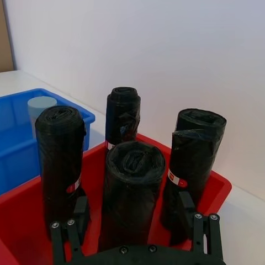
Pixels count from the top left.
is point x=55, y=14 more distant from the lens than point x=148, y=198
Yes

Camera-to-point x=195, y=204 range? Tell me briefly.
Maybe 25.5 cm.

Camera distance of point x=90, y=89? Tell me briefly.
That's 54.9 cm.

